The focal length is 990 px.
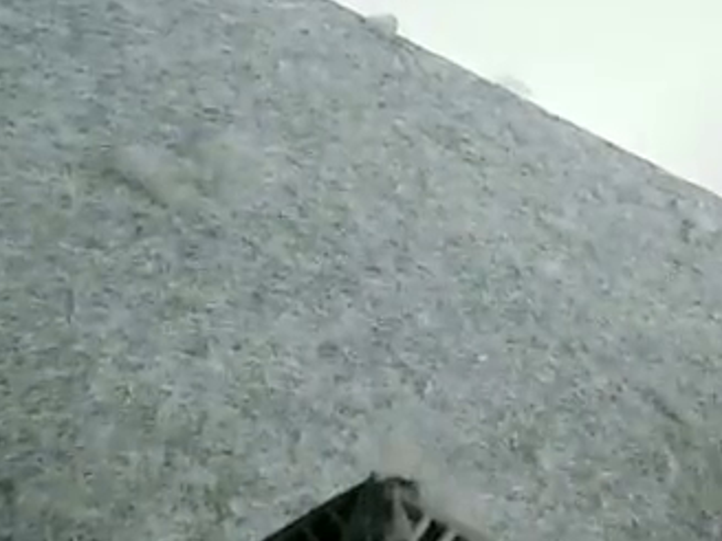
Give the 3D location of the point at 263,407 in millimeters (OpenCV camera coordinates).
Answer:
(-26, 36, 258)

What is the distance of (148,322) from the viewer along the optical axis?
0.264 m

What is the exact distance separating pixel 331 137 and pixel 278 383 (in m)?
0.125

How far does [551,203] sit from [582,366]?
9.0cm

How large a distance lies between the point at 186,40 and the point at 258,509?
7.80 inches

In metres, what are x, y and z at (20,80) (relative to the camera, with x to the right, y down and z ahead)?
(-0.103, -0.057, 0.317)

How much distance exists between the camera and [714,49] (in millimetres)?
423

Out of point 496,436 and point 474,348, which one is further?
point 474,348

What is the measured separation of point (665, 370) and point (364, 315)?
0.117 m

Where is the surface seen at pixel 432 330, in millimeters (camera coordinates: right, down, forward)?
(22, 19, 309)

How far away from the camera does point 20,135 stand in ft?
0.981

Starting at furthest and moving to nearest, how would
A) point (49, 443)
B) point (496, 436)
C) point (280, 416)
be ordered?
1. point (496, 436)
2. point (280, 416)
3. point (49, 443)

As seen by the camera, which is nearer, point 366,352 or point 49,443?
point 49,443

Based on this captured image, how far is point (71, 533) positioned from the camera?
211mm

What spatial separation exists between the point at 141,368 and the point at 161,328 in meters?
0.016

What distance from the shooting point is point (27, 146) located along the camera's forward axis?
29.6cm

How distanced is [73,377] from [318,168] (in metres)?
0.133

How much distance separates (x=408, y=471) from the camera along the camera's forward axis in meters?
0.262

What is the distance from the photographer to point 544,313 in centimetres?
34.0

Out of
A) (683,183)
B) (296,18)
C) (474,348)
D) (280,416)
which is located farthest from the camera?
(683,183)

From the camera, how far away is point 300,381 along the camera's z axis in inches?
10.66

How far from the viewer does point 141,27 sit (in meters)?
0.366
